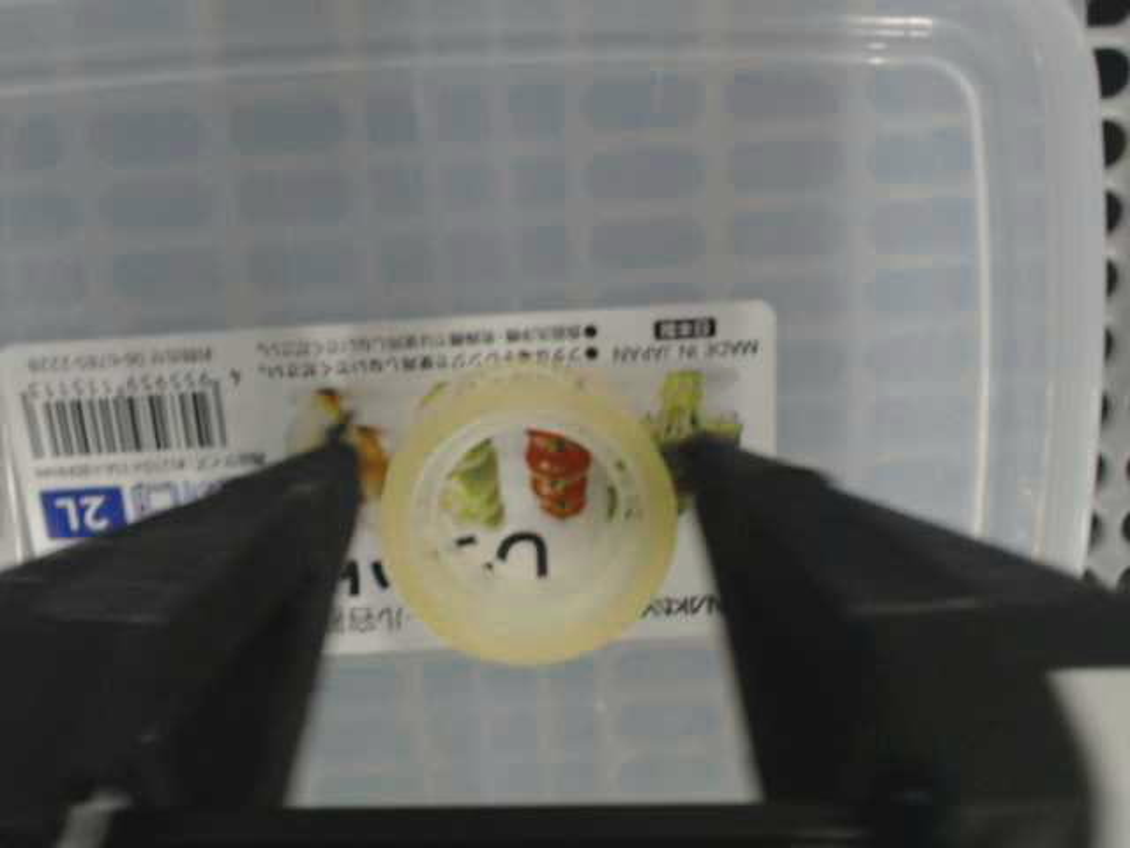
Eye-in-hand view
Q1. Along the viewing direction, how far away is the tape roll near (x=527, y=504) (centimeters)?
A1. 17.1 cm

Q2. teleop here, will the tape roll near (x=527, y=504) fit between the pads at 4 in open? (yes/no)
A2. yes

